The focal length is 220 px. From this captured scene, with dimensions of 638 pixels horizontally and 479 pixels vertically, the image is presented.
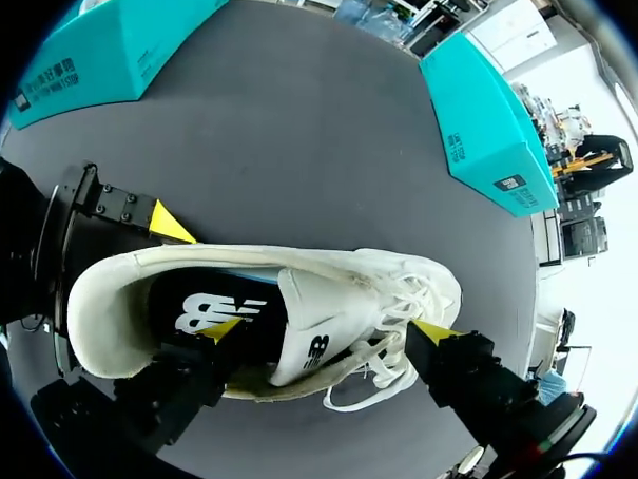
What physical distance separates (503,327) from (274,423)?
1.541 ft

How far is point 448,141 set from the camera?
0.288 metres

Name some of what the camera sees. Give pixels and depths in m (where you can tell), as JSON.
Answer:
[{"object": "laces", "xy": [398, 304]}, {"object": "dark insole", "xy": [203, 312], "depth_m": 0.120}, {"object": "raised tongue", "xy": [319, 324]}]

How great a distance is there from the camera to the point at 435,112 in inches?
12.30

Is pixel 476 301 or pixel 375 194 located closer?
pixel 375 194

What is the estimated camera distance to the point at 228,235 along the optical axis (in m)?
0.168

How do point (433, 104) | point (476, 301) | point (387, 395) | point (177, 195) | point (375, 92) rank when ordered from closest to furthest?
point (387, 395) → point (177, 195) → point (375, 92) → point (476, 301) → point (433, 104)

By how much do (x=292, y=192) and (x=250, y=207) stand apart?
0.040 metres

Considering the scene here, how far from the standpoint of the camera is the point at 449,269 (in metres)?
0.260

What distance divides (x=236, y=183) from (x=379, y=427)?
0.310 metres

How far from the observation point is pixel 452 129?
0.278 m

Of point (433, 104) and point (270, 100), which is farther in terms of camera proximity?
point (433, 104)

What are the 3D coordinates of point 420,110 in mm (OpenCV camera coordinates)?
(166, -216, 295)

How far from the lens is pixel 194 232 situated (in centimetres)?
15.8

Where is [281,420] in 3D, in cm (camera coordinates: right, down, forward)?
(-3.8, 16.9, 15.5)

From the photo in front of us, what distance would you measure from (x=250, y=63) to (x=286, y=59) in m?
0.049

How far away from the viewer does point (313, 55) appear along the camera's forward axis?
0.762 feet

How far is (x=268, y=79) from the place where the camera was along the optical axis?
0.201 m
